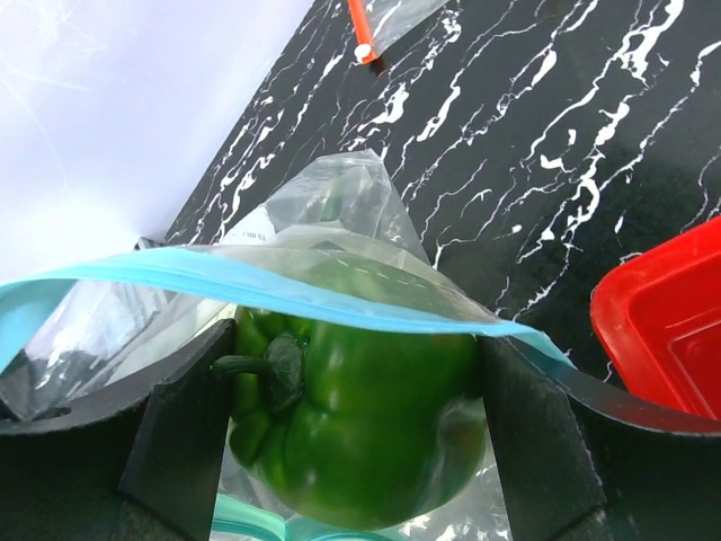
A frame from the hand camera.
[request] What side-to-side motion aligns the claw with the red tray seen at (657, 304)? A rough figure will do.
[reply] 12 centimeters to the right
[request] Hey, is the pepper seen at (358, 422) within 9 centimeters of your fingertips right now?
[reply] yes
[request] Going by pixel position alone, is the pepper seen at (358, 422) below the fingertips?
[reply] yes
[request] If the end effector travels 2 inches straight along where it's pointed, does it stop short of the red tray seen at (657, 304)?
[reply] no
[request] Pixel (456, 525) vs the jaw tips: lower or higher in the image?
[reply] lower
